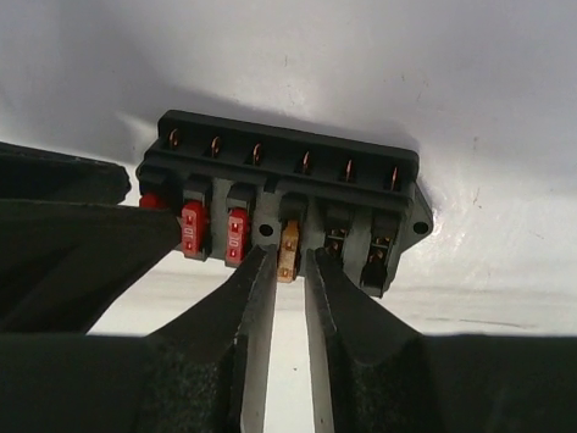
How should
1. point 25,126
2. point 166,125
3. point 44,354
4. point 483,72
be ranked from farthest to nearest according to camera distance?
point 25,126
point 166,125
point 483,72
point 44,354

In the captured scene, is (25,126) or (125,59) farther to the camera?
(25,126)

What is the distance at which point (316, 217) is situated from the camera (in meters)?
0.16

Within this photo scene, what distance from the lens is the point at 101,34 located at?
0.17m

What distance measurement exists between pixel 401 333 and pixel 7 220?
0.10 m

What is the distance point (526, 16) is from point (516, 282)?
0.10m

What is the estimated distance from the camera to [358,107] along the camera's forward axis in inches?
6.52

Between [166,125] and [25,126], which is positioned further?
[25,126]

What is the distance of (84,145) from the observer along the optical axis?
201 millimetres

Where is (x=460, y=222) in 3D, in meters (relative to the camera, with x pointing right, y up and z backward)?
(0.065, -0.002, -0.181)

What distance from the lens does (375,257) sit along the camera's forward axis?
0.16 m

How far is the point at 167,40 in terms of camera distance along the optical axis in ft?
0.55

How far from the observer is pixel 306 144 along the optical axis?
0.549 feet

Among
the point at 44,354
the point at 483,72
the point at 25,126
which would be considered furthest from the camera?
the point at 25,126

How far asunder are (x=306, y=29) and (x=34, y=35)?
104 mm

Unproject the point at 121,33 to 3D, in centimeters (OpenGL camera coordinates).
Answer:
(-6.0, 6.6, -17.0)

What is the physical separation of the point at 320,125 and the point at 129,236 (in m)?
0.08

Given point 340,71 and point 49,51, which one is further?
point 49,51

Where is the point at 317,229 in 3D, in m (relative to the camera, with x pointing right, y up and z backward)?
(0.010, -0.004, -0.165)

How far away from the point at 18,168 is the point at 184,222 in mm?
56

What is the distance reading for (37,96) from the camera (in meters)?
0.19

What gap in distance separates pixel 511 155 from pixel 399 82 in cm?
4.7

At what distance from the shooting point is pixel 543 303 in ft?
0.63
